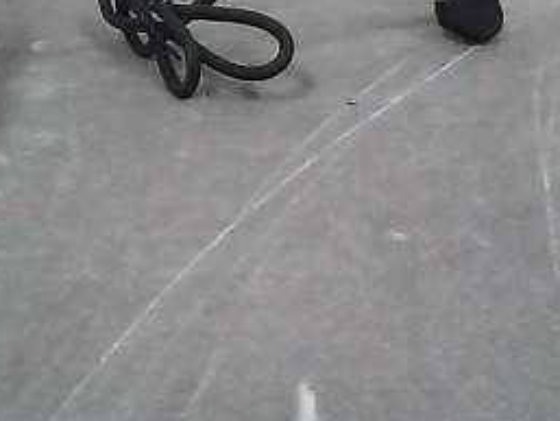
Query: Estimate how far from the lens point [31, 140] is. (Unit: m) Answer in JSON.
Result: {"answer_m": 0.463}
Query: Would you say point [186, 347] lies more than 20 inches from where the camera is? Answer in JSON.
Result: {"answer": false}
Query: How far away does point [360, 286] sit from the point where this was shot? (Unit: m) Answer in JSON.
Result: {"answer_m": 0.355}
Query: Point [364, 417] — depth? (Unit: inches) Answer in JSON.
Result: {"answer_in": 11.7}
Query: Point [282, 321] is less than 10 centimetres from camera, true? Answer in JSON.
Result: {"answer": false}
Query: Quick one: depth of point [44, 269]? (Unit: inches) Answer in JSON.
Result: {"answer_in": 14.6}
